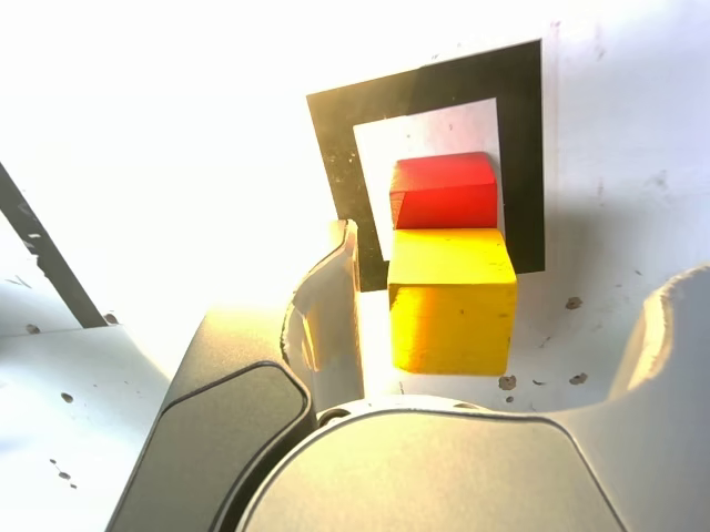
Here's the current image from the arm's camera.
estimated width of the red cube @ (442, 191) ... 3.9 centimetres
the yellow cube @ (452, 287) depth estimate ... 13.7 centimetres
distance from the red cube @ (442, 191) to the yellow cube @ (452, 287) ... 4.3 centimetres
